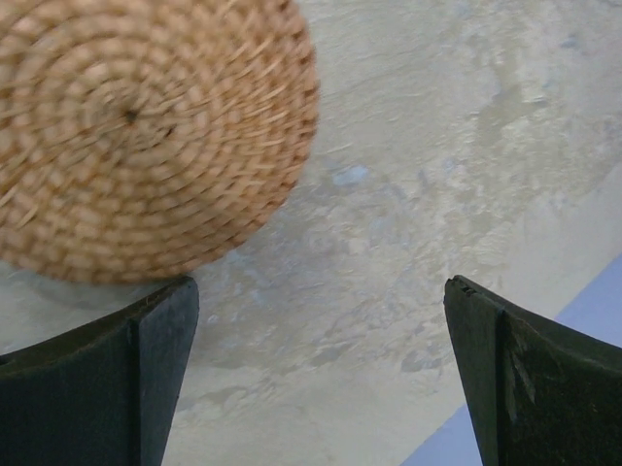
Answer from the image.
### The surface at column 441, row 208 — depth?
Options: 19.7cm | 29.7cm
19.7cm

### closer to camera: the surface at column 111, row 341 or the surface at column 295, row 173?
Options: the surface at column 111, row 341 | the surface at column 295, row 173
the surface at column 111, row 341

### What's the z-distance of the surface at column 269, row 272 from the camera?
Options: 3.5cm | 10.0cm | 16.8cm | 6.0cm
16.8cm

### Which sits further from the lens, the surface at column 522, row 341 or the surface at column 552, row 195?
Options: the surface at column 552, row 195 | the surface at column 522, row 341
the surface at column 552, row 195

